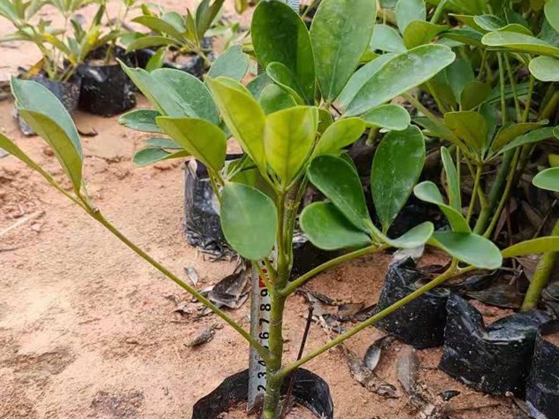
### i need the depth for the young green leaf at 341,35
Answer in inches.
It's about 22.1 in away.

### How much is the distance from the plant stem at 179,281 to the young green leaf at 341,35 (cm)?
I get 15.5 cm.

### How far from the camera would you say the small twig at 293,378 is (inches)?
Estimated at 27.2 in.

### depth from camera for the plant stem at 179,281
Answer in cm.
57.3 cm.

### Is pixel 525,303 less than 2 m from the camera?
yes

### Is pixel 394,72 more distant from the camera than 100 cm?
no

